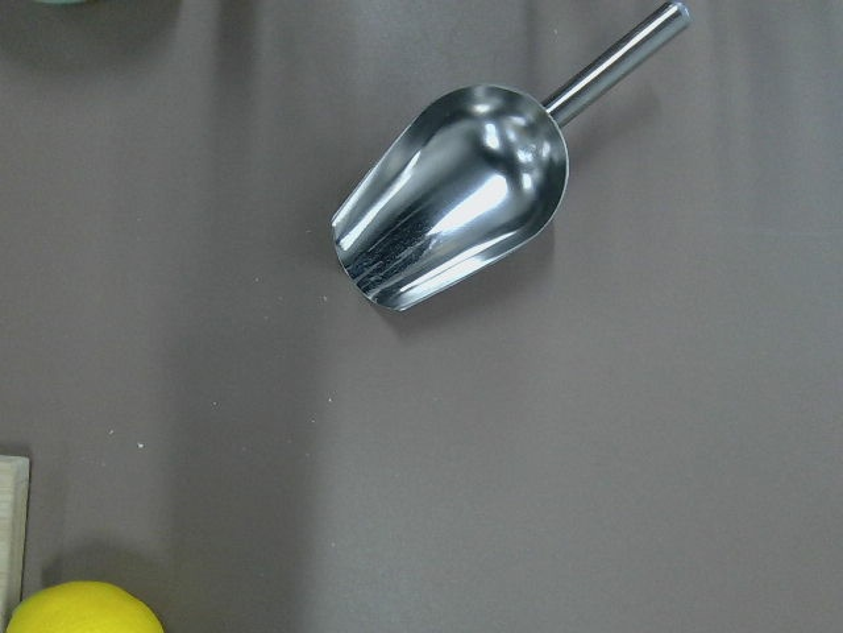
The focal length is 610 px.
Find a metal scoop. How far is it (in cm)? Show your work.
Position in the image: (472, 178)
Edges: (463, 88), (564, 190)
Apparent size = √((564 − 463)² + (190 − 88)²) = 144 px
True size ≈ 8.2 cm
Distance from the camera = focal length × true size / apparent size = 610 × 8.2 / 144 = 34.7 cm
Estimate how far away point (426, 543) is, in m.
0.37
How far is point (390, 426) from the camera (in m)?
0.38
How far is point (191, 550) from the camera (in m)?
0.37
